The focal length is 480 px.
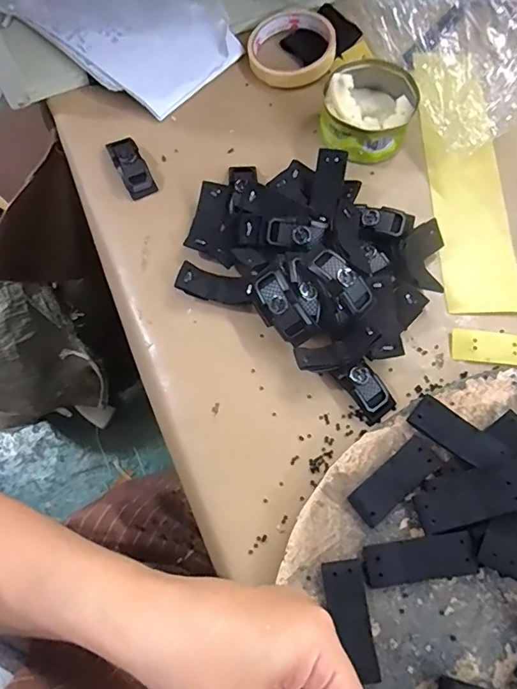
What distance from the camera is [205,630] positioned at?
0.668 ft

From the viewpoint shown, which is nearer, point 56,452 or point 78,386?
point 78,386

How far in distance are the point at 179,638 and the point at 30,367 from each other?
70.6cm

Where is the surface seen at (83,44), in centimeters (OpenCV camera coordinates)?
(-17.4, -29.9, 47.7)

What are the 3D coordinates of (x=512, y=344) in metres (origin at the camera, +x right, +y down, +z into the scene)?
(0.201, 0.000, 0.380)

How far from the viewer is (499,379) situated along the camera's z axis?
35.8cm

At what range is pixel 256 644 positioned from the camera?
0.666ft

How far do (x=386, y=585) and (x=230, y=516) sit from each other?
111mm

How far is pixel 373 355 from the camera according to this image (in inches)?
14.10

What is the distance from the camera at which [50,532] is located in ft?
0.85

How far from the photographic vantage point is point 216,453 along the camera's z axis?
0.35 metres

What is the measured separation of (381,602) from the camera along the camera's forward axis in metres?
0.30

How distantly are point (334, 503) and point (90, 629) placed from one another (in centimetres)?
16.9

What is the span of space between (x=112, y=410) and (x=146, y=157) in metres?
0.73

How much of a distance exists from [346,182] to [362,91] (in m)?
0.12

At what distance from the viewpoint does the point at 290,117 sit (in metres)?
0.47

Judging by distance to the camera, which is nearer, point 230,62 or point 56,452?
point 230,62

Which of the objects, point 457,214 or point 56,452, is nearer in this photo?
point 457,214

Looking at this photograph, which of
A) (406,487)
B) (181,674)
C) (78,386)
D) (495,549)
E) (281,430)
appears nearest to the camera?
(181,674)

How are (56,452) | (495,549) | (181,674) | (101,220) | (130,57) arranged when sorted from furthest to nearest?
(56,452) → (130,57) → (101,220) → (495,549) → (181,674)

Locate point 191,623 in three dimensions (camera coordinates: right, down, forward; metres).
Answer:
(-0.029, 0.120, 0.206)

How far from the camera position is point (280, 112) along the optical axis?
47.8 centimetres

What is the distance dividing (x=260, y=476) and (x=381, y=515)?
3.41 inches
